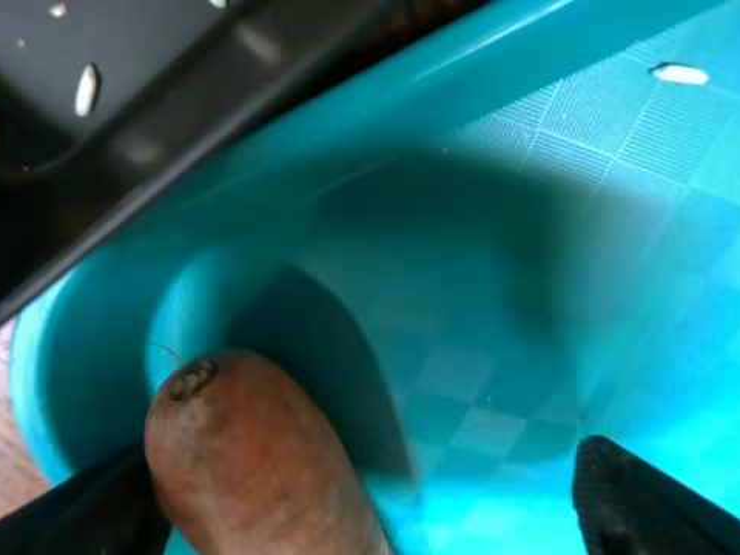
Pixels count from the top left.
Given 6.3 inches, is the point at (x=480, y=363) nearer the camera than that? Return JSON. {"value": true}
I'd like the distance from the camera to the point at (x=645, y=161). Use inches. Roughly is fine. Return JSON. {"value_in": 3}
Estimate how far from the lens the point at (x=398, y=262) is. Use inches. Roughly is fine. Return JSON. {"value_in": 3}
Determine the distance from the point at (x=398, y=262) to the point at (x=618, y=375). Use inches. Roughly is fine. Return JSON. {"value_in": 2}
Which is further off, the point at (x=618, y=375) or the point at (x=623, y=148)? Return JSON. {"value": "point at (x=618, y=375)"}
